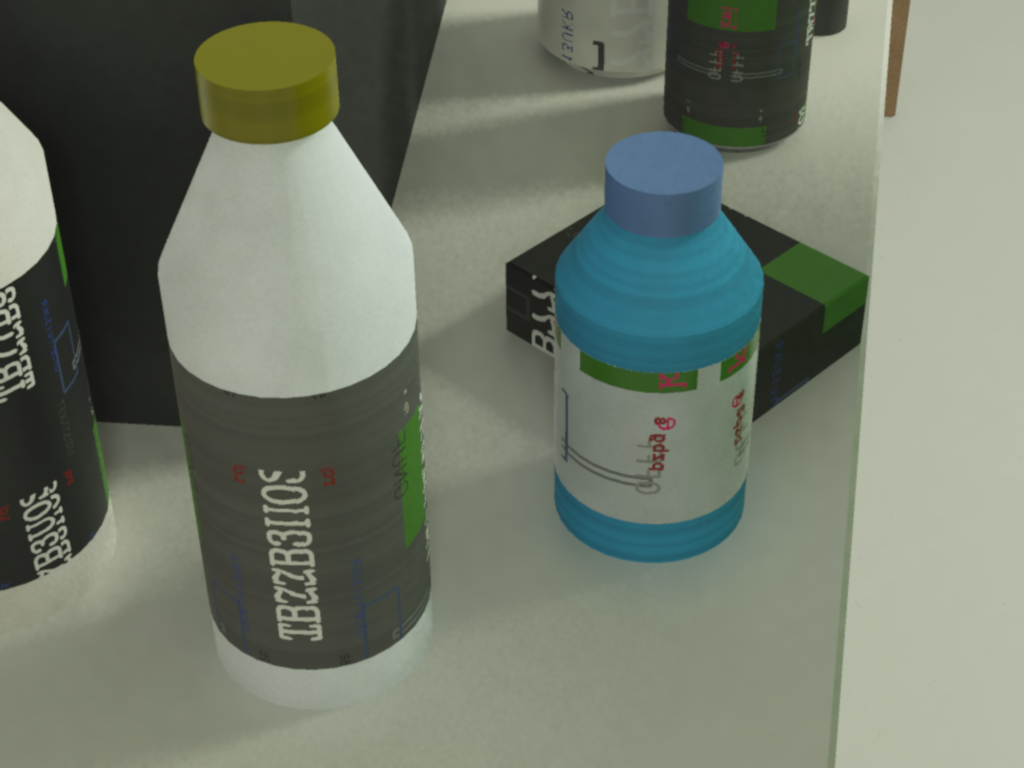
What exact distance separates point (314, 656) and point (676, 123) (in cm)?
29.8

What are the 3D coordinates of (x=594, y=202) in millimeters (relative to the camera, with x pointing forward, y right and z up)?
(674, 29, 64)

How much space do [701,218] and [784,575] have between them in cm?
11.0

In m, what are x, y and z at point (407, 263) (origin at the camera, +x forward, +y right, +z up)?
(0.433, -0.024, 0.027)

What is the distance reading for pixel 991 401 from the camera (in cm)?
183.0

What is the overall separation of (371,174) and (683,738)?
23.2cm

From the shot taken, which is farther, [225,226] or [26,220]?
[26,220]

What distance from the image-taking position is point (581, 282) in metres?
0.49

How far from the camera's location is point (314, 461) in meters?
0.44

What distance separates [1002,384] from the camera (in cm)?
185.0

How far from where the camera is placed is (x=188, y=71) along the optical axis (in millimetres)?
501

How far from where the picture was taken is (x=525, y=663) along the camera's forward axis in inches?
19.76

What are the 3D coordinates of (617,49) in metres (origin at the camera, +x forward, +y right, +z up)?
(0.728, 0.040, 0.128)

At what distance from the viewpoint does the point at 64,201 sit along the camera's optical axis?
531 millimetres

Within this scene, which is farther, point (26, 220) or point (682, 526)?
point (682, 526)

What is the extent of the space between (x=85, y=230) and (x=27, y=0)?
72 millimetres

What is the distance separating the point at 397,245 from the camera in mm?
430

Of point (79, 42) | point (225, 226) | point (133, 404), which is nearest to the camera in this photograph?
point (225, 226)

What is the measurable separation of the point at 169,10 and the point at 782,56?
26.0cm

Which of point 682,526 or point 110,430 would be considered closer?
point 682,526

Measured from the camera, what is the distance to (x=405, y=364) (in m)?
0.44

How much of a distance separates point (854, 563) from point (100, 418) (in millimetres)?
1168

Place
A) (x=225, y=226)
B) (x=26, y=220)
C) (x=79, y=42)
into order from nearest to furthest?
(x=225, y=226), (x=26, y=220), (x=79, y=42)
